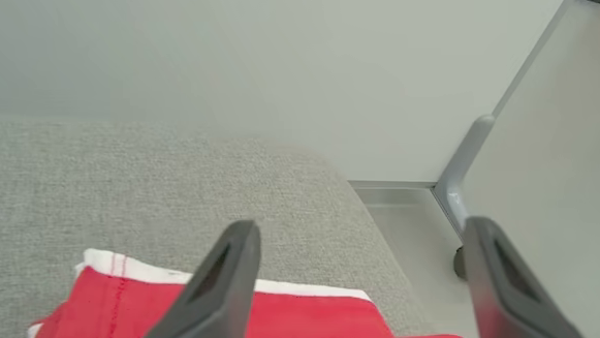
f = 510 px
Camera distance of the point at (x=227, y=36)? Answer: 66 cm.
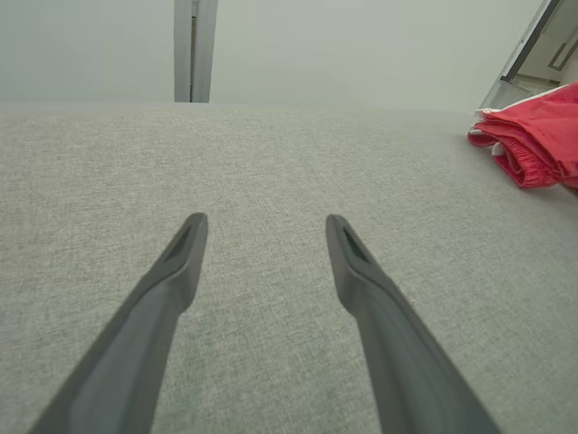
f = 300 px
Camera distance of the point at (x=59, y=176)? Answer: 17 cm.
